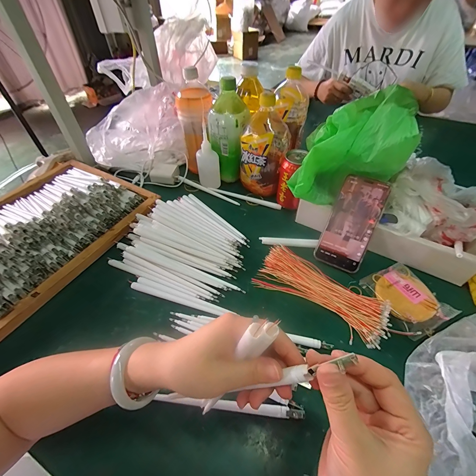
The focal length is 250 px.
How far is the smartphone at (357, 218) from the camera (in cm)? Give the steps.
Edge pixels: (370, 178), (333, 266)
Real span parallel to the image plane ≈ 16.6 cm
Span in pixels = sqrt((370 - 333)^2 + (266 - 178)^2) = 95 px
Distance from the camera = focal length * real span / span in pixels = 250 * 16.6 / 95 = 43.7 cm
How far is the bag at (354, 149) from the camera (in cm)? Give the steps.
Edge pixels: (287, 183), (419, 129)
Real span parallel to the image plane ≈ 23.3 cm
Span in pixels = sqrt((419 - 287)^2 + (183 - 129)^2) = 143 px
Distance from the camera = focal length * real span / span in pixels = 250 * 23.3 / 143 = 40.7 cm
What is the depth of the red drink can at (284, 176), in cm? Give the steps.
Edge pixels: (295, 149), (284, 208)
Real span parallel to the image plane ≈ 12.7 cm
Span in pixels = sqrt((295 - 284)^2 + (208 - 149)^2) = 60 px
Distance from the camera = focal length * real span / span in pixels = 250 * 12.7 / 60 = 52.9 cm
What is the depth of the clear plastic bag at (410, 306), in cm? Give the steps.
Edge pixels: (381, 269), (430, 335)
Real span parallel to the image plane ≈ 13.0 cm
Span in pixels = sqrt((430 - 381)^2 + (335 - 269)^2) = 82 px
Distance from the camera = focal length * real span / span in pixels = 250 * 13.0 / 82 = 39.6 cm
